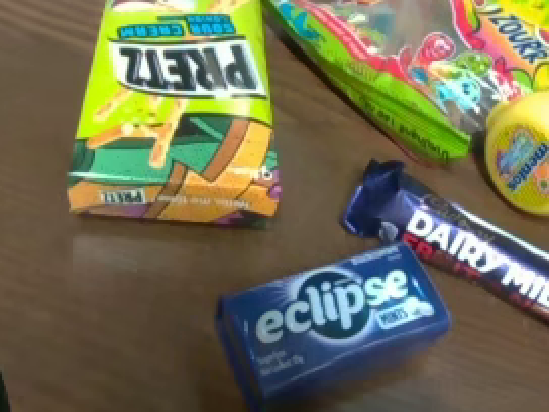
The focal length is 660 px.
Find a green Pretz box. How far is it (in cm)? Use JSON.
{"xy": [174, 97], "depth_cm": 26.5}
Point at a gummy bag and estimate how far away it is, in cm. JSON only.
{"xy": [430, 39], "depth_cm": 34.2}
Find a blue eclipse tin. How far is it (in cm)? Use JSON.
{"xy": [330, 328], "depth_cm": 22.2}
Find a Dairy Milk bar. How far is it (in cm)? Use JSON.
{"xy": [521, 279], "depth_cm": 25.7}
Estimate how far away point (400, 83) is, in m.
0.31
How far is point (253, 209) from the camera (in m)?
0.26
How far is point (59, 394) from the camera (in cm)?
21.1
